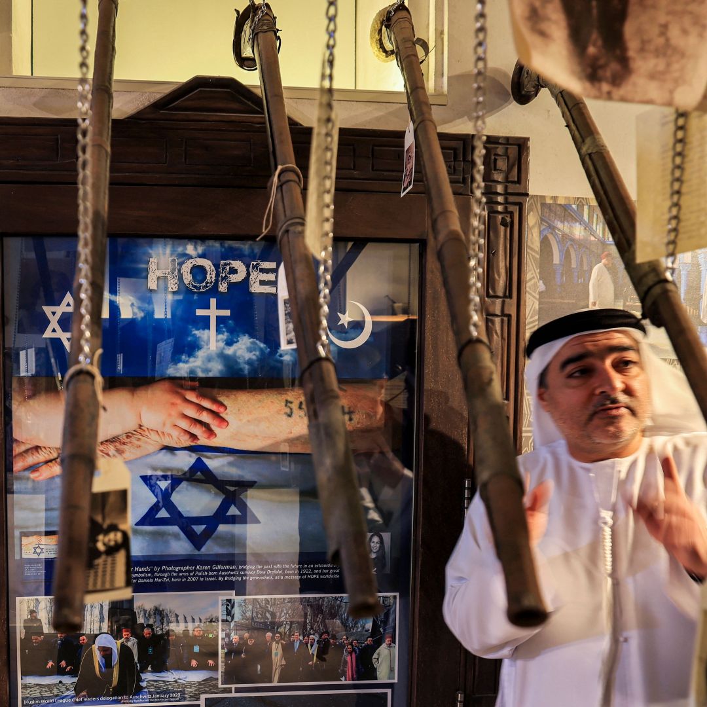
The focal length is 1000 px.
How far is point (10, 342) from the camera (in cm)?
199.1
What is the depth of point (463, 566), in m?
1.880
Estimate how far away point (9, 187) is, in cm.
195.5
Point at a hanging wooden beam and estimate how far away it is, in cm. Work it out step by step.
Position in the image: (471, 352)
Edges: (399, 4), (531, 624)
Apparent size = √((531 - 399)² + (624 - 4)²) = 634 px
Actual size ≈ 82.0 cm
Depth = focal length × actual size / apparent size = 1000 × 82.0 / 634 = 129.3 cm
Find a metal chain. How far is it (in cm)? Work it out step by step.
Position in the image: (675, 189)
Edges: (670, 277), (681, 110)
Apparent size = √((681 - 670)² + (277 - 110)²) = 167 px
Actual size ≈ 22.3 cm
Depth = focal length × actual size / apparent size = 1000 × 22.3 / 167 = 133.5 cm
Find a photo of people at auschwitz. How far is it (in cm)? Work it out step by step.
Position in the image: (306, 641)
Edges: (220, 638), (395, 643)
Apparent size = √((395 - 220)² + (643 - 638)²) = 175 px
Actual size ≈ 36.3 cm
Depth = focal length × actual size / apparent size = 1000 × 36.3 / 175 = 207.4 cm
